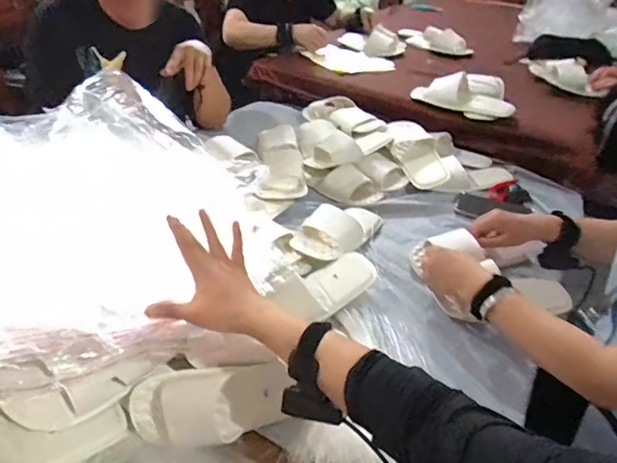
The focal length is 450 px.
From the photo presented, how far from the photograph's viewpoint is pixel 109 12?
1.003 m

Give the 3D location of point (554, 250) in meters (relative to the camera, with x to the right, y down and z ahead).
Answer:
(0.435, 0.033, 0.788)

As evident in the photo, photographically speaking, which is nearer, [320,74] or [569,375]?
[569,375]

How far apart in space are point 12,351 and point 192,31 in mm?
967

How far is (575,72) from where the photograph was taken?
109.8 centimetres

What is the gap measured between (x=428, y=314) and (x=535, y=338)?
0.587 ft

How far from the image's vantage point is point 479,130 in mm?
1078

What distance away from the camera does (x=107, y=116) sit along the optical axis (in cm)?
70.6

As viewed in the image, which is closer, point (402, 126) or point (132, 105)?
point (132, 105)

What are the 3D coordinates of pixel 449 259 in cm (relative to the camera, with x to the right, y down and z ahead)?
(21.0, 4.1, 66.7)

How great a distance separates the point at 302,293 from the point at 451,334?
0.783 ft

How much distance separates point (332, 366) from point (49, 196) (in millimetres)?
451

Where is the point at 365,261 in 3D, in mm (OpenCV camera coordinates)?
(95, 50, 755)

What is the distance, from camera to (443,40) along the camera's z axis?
1.377 metres

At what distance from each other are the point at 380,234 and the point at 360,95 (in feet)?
1.781

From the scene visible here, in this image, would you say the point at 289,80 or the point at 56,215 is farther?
the point at 289,80

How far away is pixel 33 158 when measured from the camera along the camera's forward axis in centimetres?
63.3

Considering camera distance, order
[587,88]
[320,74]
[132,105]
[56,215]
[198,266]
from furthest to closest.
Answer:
[320,74] > [587,88] > [132,105] > [56,215] > [198,266]

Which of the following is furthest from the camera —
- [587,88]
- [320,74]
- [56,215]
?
[320,74]

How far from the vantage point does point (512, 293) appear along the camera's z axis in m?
0.617

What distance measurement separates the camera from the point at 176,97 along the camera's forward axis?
1187 millimetres

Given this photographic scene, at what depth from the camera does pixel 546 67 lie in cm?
114.5

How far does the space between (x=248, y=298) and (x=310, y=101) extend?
85.6 cm
